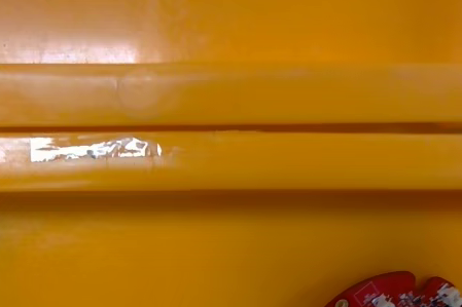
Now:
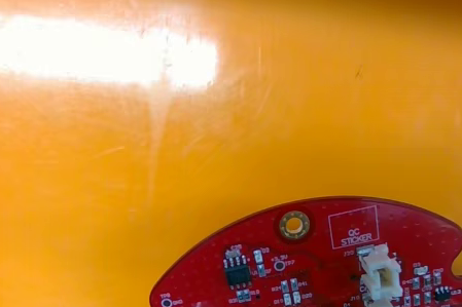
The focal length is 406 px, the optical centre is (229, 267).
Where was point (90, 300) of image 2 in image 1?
out of view
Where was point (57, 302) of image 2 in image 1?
out of view
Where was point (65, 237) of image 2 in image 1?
out of view
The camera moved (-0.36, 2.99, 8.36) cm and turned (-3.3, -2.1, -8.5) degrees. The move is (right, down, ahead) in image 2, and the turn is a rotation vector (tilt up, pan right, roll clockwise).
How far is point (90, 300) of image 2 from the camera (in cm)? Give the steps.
Same point in image 1: out of view, so can't triangulate
Estimated depth ≈ 11.3 cm
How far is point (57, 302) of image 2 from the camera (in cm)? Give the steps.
Same point in image 1: out of view, so can't triangulate
Estimated depth ≈ 11.3 cm
